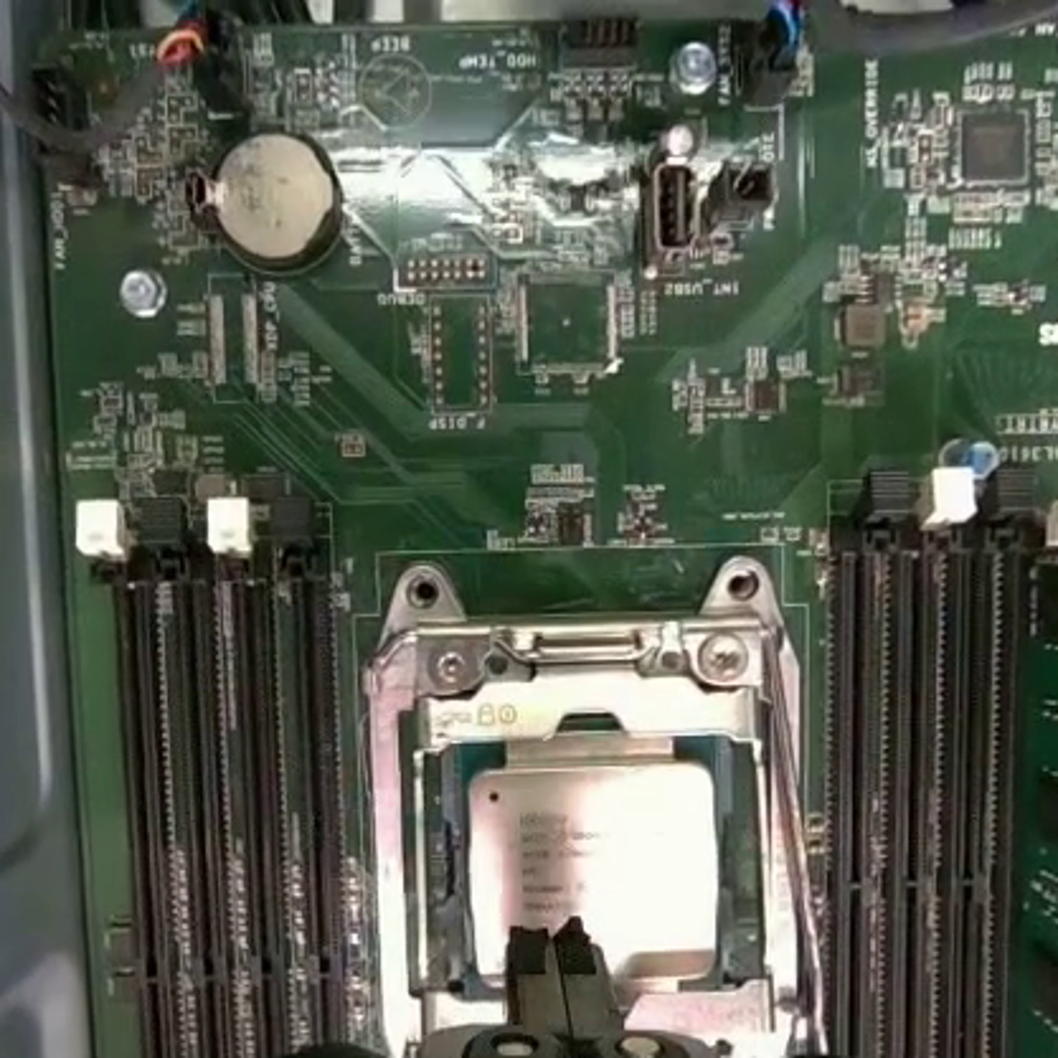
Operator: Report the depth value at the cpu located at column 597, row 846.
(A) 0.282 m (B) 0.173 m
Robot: (B)
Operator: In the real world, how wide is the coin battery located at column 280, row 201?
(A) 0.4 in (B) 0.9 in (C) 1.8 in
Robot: (B)
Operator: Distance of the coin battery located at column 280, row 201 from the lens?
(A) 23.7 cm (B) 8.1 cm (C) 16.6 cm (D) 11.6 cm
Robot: (C)
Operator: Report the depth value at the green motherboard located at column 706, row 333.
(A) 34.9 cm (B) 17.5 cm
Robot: (B)
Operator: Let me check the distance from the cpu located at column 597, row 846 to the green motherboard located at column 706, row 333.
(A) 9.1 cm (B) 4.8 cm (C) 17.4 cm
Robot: (A)
